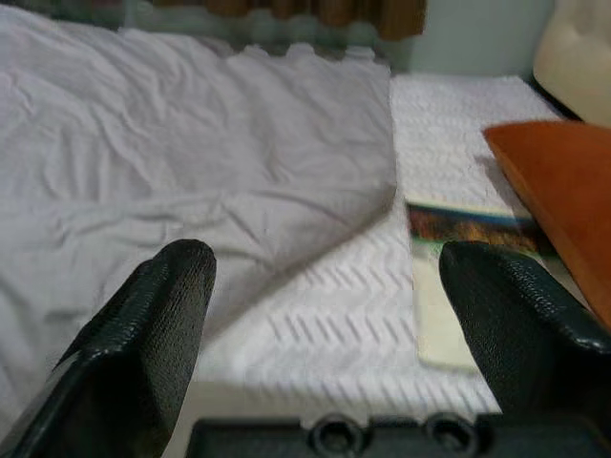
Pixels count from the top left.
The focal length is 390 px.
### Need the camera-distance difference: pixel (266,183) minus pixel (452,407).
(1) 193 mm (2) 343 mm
1

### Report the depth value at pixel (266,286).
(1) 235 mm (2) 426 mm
2

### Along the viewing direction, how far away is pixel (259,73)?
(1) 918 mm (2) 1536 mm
1

